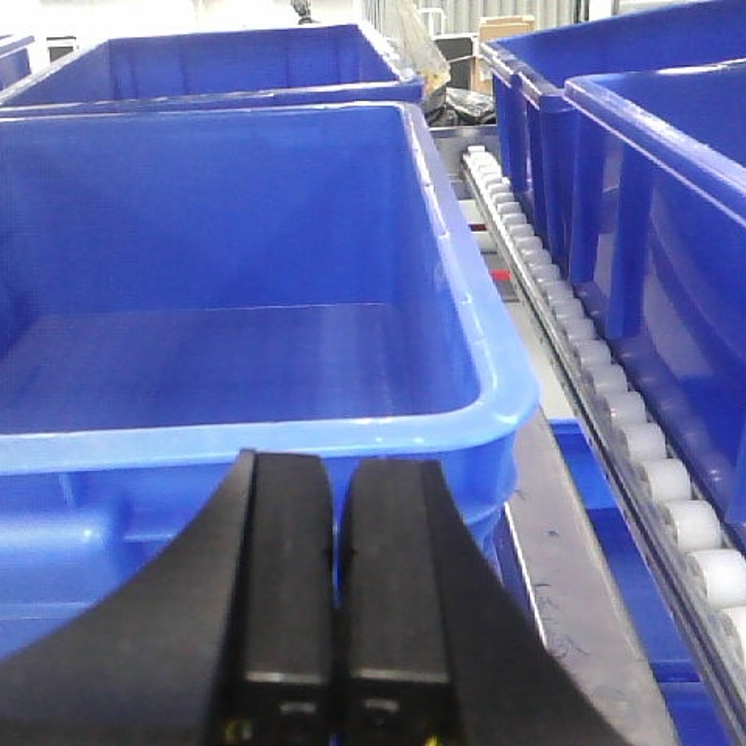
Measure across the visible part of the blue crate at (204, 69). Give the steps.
Physical size ≈ 35.0 cm
Opposite edges: (33, 76), (398, 62)
Apparent size = √((398 - 33)² + (76 - 62)²) = 365 px
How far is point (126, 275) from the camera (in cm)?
60.5
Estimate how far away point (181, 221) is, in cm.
58.6
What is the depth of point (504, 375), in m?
0.211
